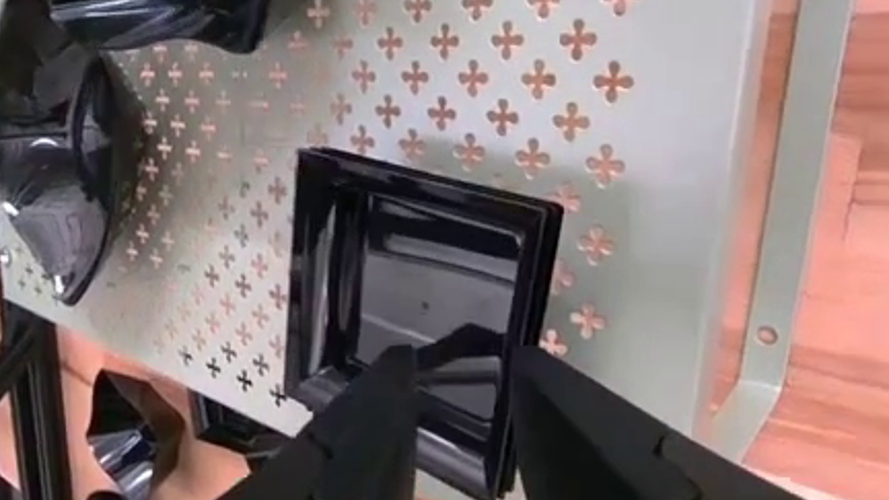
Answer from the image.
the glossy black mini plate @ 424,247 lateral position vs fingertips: 0.7 cm left
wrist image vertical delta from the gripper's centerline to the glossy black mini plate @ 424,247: 0.8 cm up
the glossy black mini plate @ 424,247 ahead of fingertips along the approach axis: 3.7 cm
